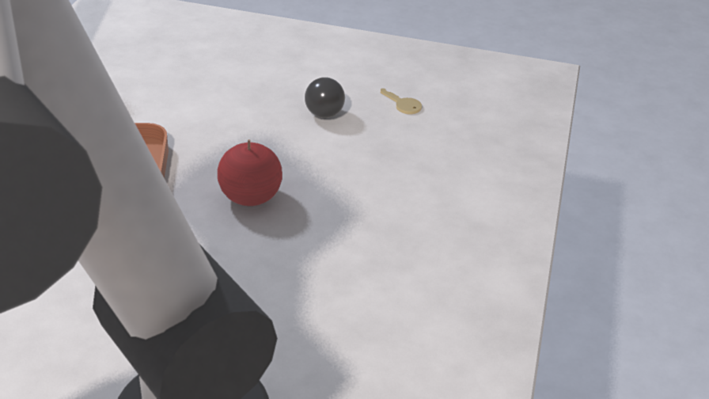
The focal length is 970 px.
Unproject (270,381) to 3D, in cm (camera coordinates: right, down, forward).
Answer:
(-6.4, 13.8, 73.3)

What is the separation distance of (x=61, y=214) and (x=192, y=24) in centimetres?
85.1

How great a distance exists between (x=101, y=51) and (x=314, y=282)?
0.456 metres

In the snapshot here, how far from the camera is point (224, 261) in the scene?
0.838 m

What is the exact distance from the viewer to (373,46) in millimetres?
1152

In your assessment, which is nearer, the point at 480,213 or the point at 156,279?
the point at 156,279

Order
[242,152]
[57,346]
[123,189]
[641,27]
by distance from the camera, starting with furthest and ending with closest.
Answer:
[641,27]
[242,152]
[57,346]
[123,189]

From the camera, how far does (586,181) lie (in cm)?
202.0

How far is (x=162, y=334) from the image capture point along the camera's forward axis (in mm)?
565

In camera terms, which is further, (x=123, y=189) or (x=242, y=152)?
(x=242, y=152)

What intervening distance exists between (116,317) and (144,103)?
18.76 inches

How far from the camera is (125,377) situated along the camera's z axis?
730 mm

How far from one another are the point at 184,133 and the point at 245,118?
0.067 m

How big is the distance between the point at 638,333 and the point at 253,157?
1.029 meters

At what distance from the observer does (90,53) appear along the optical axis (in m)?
0.451

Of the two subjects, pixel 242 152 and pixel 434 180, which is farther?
pixel 434 180

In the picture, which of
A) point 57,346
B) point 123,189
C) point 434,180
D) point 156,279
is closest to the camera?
point 123,189

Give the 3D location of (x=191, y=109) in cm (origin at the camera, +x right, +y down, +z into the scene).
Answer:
(-17.2, -9.5, 102.5)

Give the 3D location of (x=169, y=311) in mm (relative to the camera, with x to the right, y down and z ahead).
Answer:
(-106, 64, 555)

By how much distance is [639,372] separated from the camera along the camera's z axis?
5.257 ft

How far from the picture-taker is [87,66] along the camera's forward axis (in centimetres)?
44.5

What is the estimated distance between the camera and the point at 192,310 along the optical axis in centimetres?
56.6

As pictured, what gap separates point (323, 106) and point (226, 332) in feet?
1.508
